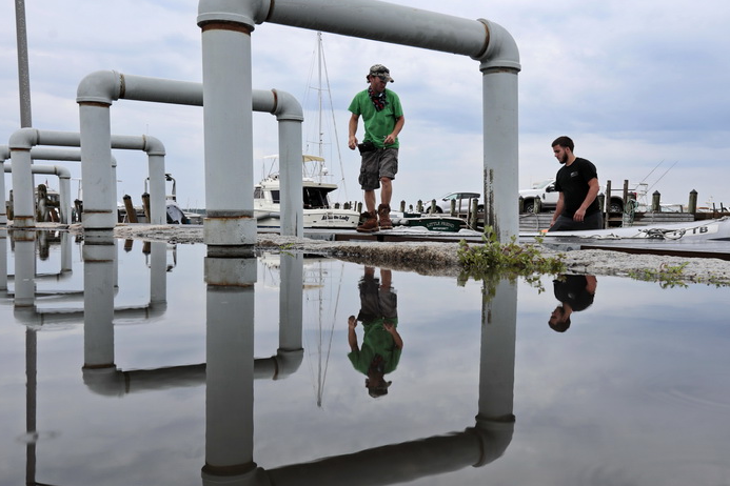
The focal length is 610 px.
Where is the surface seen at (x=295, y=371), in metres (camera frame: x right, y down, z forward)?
(-0.20, 0.37, 1.75)

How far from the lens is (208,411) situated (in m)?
1.36

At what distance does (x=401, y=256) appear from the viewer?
616 cm

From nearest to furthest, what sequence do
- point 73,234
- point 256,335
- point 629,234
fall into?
point 256,335, point 629,234, point 73,234

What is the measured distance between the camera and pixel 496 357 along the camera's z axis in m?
1.97

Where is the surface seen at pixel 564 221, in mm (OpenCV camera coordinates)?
(2930, -317, 9113)

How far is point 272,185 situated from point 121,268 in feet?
63.7

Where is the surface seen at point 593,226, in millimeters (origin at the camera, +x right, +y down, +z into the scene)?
(3370, -240, 9143)

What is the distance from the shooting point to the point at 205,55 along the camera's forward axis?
19.8ft

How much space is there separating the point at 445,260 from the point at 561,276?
1.34 meters

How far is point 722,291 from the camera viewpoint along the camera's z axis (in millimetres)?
3831

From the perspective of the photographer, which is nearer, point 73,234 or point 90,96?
point 90,96

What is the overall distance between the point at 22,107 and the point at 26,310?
14.8 m

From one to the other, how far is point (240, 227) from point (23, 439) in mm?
5282

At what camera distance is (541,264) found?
5.28m

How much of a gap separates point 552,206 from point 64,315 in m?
26.6

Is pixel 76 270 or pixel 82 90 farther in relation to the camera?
pixel 82 90

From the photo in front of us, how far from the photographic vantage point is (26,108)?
15365mm

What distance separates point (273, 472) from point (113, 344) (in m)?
1.33

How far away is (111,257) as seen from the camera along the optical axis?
652 cm

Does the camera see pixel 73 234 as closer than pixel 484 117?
No

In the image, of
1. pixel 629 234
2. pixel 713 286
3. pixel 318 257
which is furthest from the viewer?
pixel 629 234

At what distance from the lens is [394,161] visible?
8.35 meters
